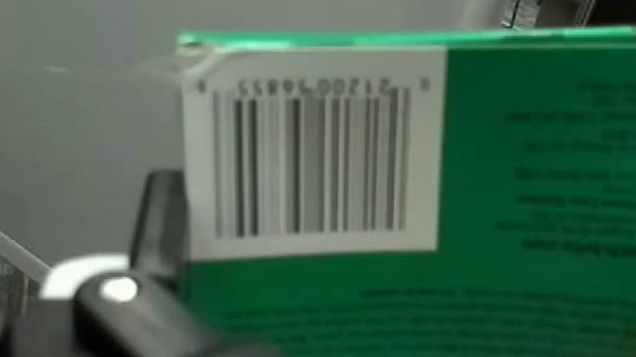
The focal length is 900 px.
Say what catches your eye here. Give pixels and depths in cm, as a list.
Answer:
- green box [556, 187]: 15.2 cm

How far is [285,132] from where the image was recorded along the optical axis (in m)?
0.147

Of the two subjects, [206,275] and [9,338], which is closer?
[9,338]

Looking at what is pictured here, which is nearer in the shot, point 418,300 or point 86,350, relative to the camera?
point 86,350

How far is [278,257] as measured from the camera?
15.4 centimetres

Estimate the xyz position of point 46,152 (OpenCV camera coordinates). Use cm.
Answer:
(-48.0, -4.5, 155.5)

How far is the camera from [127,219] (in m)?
1.495

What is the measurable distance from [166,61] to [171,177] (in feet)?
3.970

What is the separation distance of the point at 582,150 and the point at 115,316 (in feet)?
0.270

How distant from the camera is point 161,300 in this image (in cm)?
11.5

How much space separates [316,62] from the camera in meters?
0.144

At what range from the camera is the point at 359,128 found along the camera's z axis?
14.8 centimetres

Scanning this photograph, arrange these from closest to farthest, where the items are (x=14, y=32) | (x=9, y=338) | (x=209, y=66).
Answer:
(x=9, y=338) → (x=209, y=66) → (x=14, y=32)

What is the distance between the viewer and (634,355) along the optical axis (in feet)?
0.523

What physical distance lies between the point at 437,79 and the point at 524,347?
0.050 m

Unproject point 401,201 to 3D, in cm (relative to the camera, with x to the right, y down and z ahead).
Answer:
(1.4, 0.4, 15.3)

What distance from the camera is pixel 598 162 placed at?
151 mm

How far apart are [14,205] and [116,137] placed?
34.7 cm
